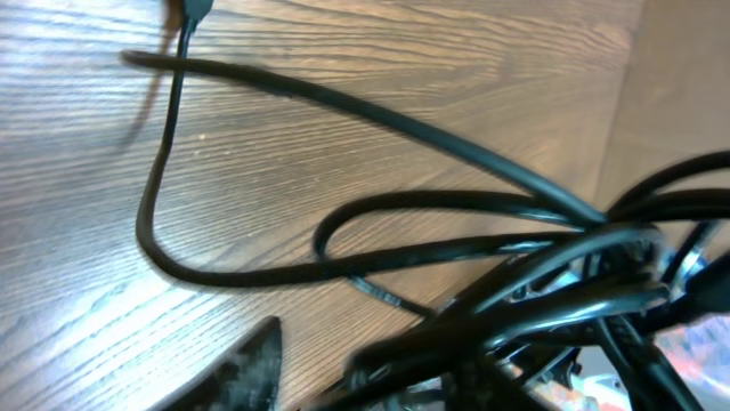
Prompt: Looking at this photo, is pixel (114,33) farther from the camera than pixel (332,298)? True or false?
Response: false

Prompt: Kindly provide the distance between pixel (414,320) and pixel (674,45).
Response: about 76.5 cm

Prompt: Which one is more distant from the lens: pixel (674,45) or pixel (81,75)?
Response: pixel (674,45)

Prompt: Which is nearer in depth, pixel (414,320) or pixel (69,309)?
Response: pixel (69,309)

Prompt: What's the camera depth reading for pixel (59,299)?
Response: about 20.4 cm

